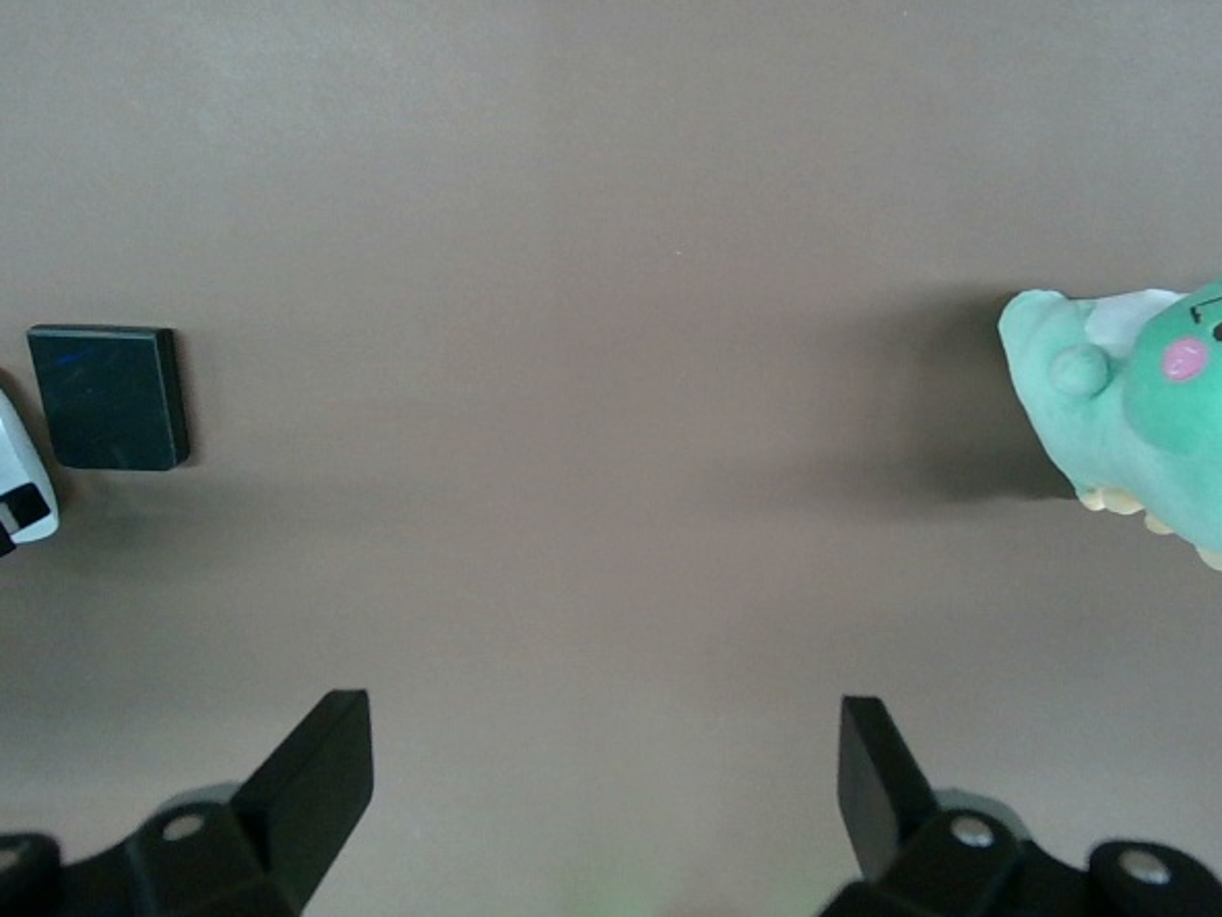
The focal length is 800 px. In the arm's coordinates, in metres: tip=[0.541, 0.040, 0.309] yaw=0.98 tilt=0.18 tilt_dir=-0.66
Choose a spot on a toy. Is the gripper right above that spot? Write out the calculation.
Toy: at (1171, 401)
Going straight down, the gripper lands at: (648, 370)
Gap right in the image ~ 0.214 m
Gap up in the image ~ 0.021 m (as if seen from straight overhead; perspective puts the point's pixel below the landing spot)
Image right, in the arm's axes = (cos(yaw), sin(yaw)) = (cos(0.98), sin(0.98)) = (0.557, 0.830)
Image up, in the arm's axes = (-sin(yaw), cos(yaw)) = (-0.830, 0.557)
Move = gap right * image right + gap up * image up = 0.214 * (0.557, 0.830) + 0.021 * (-0.830, 0.557) = (0.102, 0.189) m
Goal = tip + move = (0.541, 0.040) + (0.102, 0.189) = (0.643, 0.229) m
Distance to move = sqrt(0.102**2 + 0.189**2) = 0.215 m
Lined up (within 0.02 m)? 0.215 >= 0.02, so no
